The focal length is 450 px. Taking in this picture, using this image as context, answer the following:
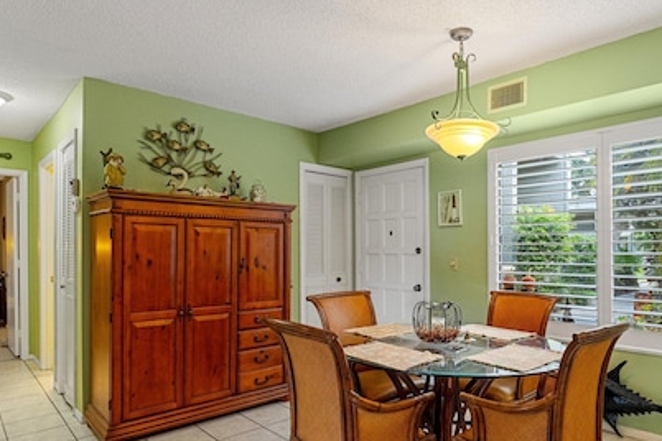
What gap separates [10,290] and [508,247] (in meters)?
5.67

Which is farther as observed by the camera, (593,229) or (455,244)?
(455,244)

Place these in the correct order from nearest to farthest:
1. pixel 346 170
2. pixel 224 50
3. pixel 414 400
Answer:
pixel 414 400
pixel 224 50
pixel 346 170

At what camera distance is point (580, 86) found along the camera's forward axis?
9.06 ft

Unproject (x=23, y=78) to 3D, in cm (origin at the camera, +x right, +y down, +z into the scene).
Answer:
(-219, -101, 356)

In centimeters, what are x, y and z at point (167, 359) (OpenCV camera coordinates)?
(-113, 99, 321)

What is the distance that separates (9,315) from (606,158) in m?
6.70

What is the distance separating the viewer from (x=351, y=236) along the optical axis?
5.04m

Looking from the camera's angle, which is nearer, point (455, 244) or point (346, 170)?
point (455, 244)

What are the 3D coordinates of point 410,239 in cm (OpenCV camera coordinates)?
(81, 20, 440)

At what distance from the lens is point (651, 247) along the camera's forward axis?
108 inches

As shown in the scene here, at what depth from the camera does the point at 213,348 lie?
11.2ft

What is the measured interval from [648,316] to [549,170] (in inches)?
49.6

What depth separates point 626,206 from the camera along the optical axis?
288 cm

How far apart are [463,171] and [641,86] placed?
5.34 feet

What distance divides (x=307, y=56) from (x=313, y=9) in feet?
1.98

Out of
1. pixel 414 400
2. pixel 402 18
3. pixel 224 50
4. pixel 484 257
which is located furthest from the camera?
pixel 484 257

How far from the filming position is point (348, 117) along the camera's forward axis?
4.37 meters

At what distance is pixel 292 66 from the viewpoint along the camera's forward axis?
127 inches

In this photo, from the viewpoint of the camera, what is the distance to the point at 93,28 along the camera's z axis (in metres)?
2.78

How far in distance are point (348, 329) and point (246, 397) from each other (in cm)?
117

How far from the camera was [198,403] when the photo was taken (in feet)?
10.8

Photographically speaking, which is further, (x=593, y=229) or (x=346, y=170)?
(x=346, y=170)
